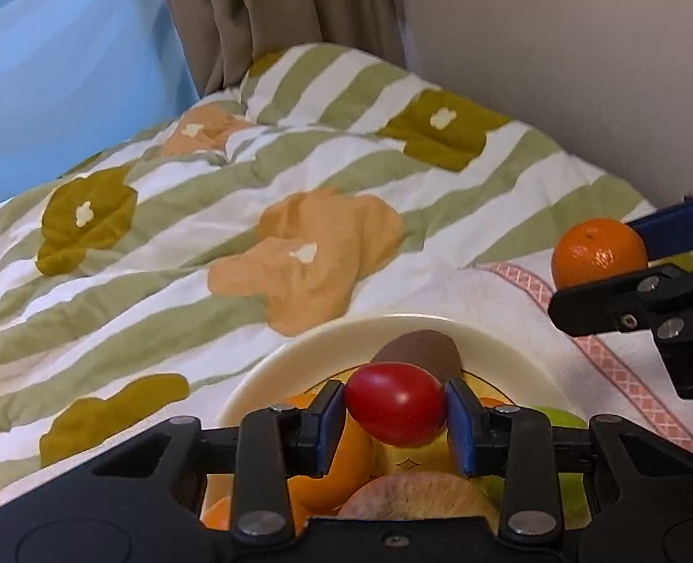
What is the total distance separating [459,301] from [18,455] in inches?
24.66

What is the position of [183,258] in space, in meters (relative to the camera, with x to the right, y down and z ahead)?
(-0.250, -0.035, 0.674)

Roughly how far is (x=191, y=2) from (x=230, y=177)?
1.901 ft

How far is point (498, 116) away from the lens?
2.401ft

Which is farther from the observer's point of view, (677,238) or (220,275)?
(220,275)

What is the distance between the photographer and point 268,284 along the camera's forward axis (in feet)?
1.980

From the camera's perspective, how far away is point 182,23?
0.979 meters

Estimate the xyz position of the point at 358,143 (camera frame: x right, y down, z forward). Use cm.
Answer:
(1.7, -23.1, 74.7)

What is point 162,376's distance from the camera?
534mm

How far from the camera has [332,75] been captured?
3.021 ft

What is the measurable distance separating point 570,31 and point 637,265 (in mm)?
834

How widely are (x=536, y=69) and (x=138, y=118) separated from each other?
1.090 m

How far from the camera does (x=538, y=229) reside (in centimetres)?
55.2

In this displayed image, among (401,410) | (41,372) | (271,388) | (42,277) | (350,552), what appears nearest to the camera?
(350,552)

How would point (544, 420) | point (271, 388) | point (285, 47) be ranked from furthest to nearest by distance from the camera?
point (285, 47) > point (271, 388) > point (544, 420)

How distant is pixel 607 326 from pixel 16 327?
0.803 meters

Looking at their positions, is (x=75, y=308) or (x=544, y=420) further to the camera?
(x=75, y=308)

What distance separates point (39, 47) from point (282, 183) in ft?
3.052

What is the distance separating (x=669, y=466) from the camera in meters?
0.071

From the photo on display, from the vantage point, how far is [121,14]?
3.361ft

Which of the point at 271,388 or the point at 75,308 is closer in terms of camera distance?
the point at 271,388

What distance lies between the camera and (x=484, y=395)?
0.244 metres

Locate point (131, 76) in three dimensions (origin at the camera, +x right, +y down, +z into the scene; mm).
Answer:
(-640, -591, 1143)
